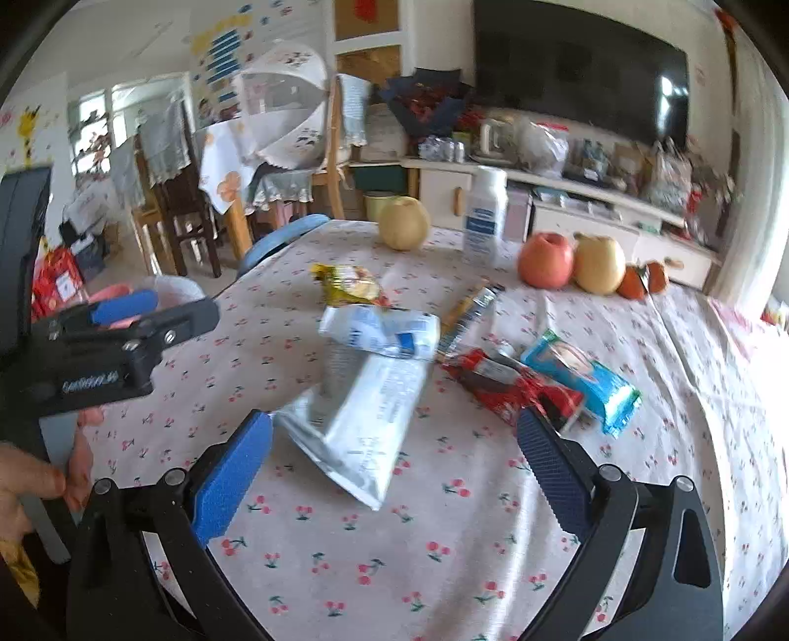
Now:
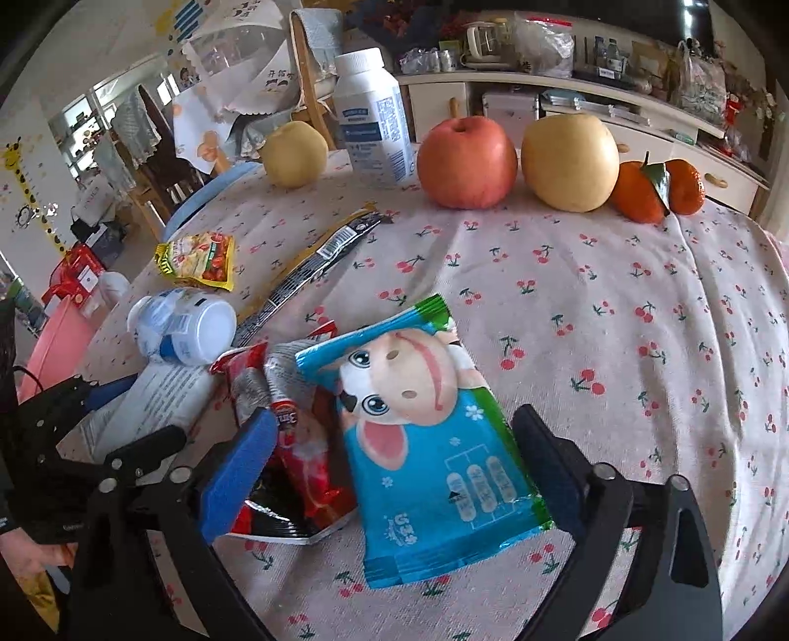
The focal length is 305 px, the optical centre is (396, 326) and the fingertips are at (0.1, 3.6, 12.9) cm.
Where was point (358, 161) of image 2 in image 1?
[472, 245]
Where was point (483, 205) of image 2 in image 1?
[556, 287]
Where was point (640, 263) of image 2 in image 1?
[635, 320]
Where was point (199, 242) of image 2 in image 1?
[362, 273]
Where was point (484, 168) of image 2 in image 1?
[563, 266]
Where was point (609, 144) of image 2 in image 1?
[622, 253]
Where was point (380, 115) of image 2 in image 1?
[498, 218]
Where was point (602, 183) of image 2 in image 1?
[616, 278]
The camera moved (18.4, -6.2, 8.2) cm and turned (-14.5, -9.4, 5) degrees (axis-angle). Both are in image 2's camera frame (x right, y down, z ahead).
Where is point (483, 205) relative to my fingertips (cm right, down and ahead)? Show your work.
In image 1: (556, 287)
Lens distortion: too large to triangulate
Depth by eye ≈ 20.4 cm
Right of the camera ≈ 6.4 cm
Down from the camera ≈ -8.9 cm
Offset = (right, down, depth) − fingertips = (6.4, -8.9, 20.4) − (0.1, 3.6, 12.9) = (6.3, -12.5, 7.5) cm
Between the fingers? no
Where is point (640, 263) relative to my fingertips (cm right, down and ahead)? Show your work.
In image 1: (635, 320)
Lens distortion: too large to triangulate
Depth by eye ≈ 15.3 cm
Right of the camera ≈ 16.5 cm
Down from the camera ≈ -4.2 cm
Offset = (right, down, depth) − fingertips = (16.5, -4.2, 15.3) − (0.1, 3.6, 12.9) = (16.4, -7.8, 2.4) cm
Between the fingers? no
